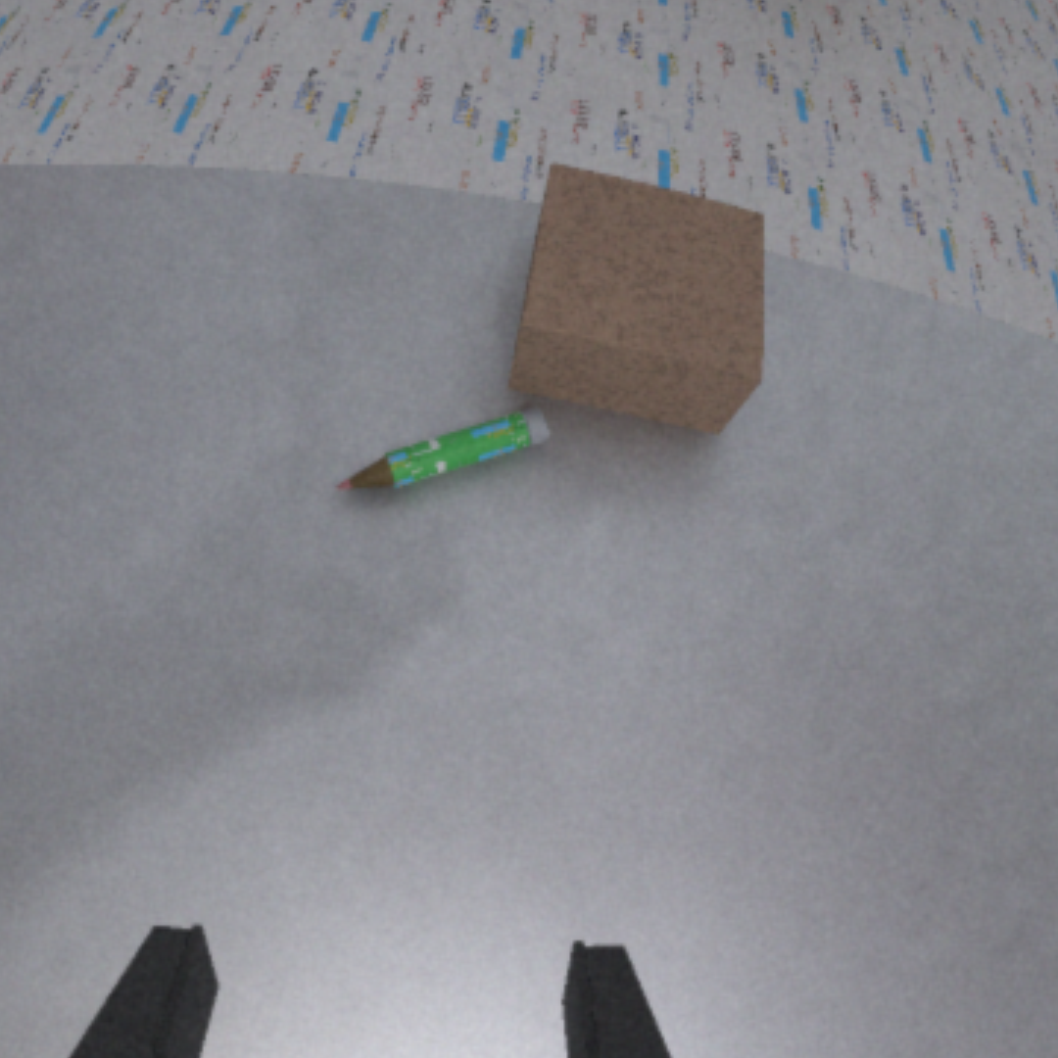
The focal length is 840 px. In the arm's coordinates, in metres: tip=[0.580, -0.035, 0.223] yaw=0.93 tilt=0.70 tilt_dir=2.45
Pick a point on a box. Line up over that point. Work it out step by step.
Box: at (642, 301)
Spot straight below the gripper: (404, 858)
Error right in the image ≈ 0.100 m
Error up in the image ≈ 0.248 m
Image right, in the arm's axes = (cos(yaw), sin(yaw)) = (cos(0.93), sin(0.93)) = (0.598, 0.802)
Image up, in the arm's axes = (-sin(yaw), cos(yaw)) = (-0.802, 0.598)
Move = error right · image right + error up · image up = 0.100 · (0.598, 0.802) + 0.248 · (-0.802, 0.598) = (-0.139, 0.229) m
Goal = tip + move = (0.580, -0.035) + (-0.139, 0.229) = (0.441, 0.194) m
Distance to move = √((-0.139)² + 0.229²) = 0.268 m
Lined up already (within 0.02 m)? 0.268 ≥ 0.02, so no
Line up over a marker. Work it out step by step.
Marker: at (454, 451)
Spot straight below the gripper: (404, 858)
Error right in the image ≈ 0.017 m
Error up in the image ≈ 0.188 m
Image right, in the arm's axes = (cos(yaw), sin(yaw)) = (cos(0.93), sin(0.93)) = (0.598, 0.802)
Image up, in the arm's axes = (-sin(yaw), cos(yaw)) = (-0.802, 0.598)
Move = error right · image right + error up · image up = 0.017 · (0.598, 0.802) + 0.188 · (-0.802, 0.598) = (-0.141, 0.126) m
Goal = tip + move = (0.580, -0.035) + (-0.141, 0.126) = (0.439, 0.091) m
Distance to move = √((-0.141)² + 0.126²) = 0.189 m
Lined up already (within 0.02 m)? 0.189 ≥ 0.02, so no
